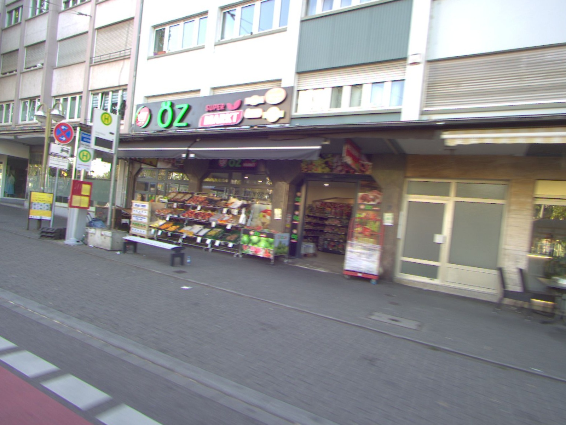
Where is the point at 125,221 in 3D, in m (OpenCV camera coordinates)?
(-6.10, 0.32, 13.20)

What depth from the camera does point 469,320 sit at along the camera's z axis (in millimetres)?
6320

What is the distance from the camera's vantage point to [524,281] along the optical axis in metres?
7.38

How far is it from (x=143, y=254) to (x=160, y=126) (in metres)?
3.96

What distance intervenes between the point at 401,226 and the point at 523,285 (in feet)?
9.19

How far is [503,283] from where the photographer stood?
6976mm

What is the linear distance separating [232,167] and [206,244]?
107 inches

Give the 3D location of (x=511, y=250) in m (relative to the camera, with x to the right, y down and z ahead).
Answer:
(5.09, 0.82, 8.04)

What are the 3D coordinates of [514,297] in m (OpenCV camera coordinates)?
(4.38, 1.55, 6.82)

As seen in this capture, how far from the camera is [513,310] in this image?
293 inches

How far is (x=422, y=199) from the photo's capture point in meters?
9.10

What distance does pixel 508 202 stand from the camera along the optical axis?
325 inches

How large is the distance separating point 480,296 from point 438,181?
2769mm

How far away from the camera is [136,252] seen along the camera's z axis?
9.38 meters

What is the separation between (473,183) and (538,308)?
2.92 metres

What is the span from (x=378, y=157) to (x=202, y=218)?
18.4ft

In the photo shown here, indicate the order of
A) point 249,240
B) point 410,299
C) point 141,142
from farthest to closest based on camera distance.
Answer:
point 141,142, point 249,240, point 410,299

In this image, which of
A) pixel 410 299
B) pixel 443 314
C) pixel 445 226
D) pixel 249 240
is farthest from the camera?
pixel 249 240

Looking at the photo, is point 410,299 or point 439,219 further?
point 439,219

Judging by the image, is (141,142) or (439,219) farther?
(141,142)

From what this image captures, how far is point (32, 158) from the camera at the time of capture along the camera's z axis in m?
21.0

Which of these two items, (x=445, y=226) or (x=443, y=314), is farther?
(x=445, y=226)

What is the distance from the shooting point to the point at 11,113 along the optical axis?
64.0 ft
